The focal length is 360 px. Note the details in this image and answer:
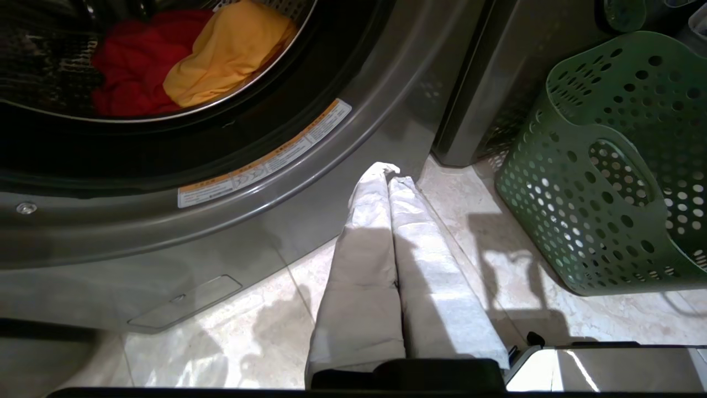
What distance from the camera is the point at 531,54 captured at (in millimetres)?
523

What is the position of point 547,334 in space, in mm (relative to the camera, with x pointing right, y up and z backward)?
(375, -246, -684)

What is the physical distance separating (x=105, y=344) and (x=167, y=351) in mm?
115

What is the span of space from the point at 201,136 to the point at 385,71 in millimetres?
234

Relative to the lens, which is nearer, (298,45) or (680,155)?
(298,45)

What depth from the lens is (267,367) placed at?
0.65m

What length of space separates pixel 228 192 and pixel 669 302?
85.8 cm

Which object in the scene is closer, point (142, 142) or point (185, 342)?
point (142, 142)

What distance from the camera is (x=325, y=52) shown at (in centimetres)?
42.1

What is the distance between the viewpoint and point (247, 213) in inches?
18.23

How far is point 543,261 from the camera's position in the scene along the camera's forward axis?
2.444 ft

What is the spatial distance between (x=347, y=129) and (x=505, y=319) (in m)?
0.49

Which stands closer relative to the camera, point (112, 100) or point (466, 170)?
point (112, 100)

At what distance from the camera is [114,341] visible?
661 millimetres

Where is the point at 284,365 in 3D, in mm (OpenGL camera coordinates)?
(-122, -289, -653)

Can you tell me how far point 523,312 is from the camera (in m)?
0.70

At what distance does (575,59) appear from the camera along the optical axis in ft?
1.86

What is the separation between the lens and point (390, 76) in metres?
0.44

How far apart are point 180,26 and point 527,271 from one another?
2.441 ft

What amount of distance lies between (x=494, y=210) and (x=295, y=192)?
0.49 meters

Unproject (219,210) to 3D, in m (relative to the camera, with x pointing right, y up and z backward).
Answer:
(-0.163, -0.006, -0.444)
